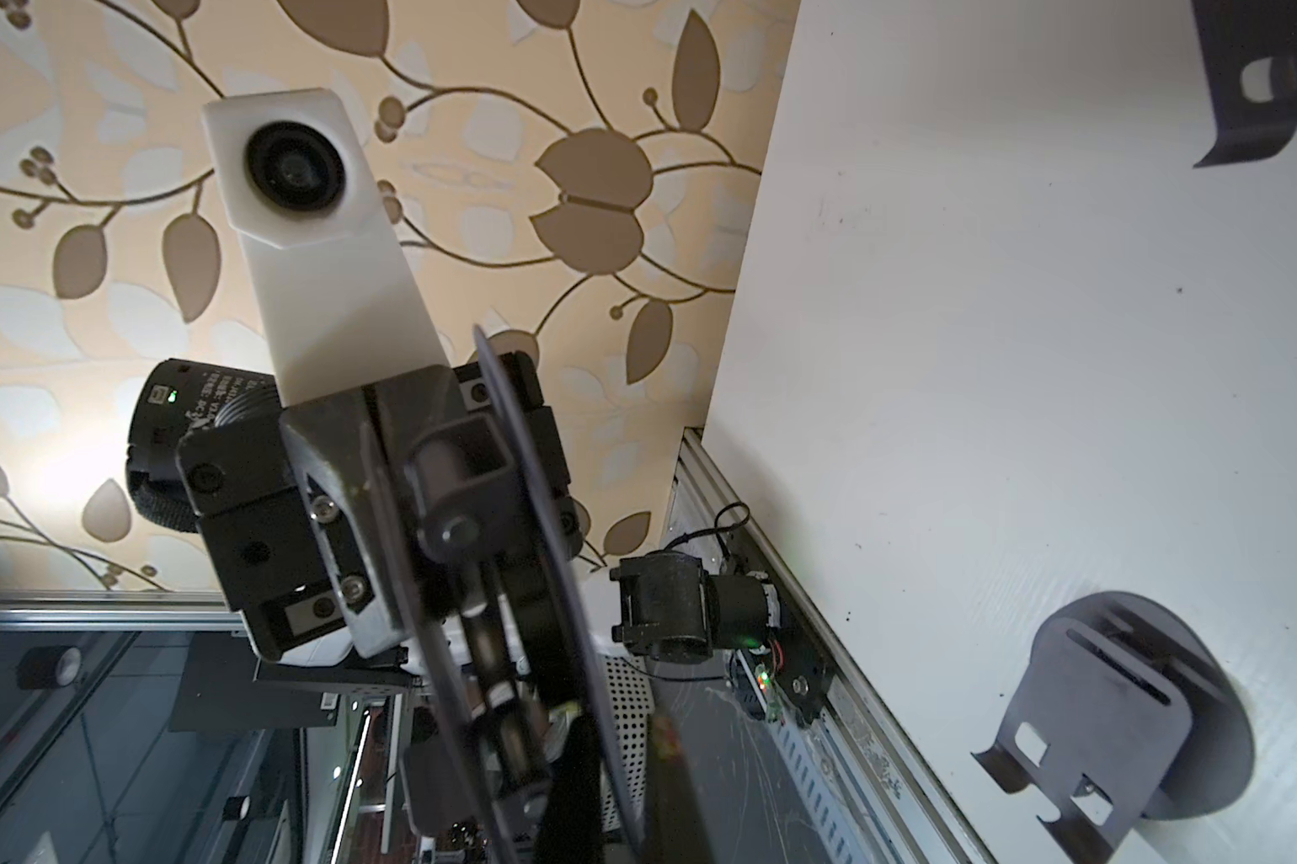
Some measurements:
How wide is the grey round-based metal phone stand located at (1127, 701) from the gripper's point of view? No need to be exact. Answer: 9 centimeters.
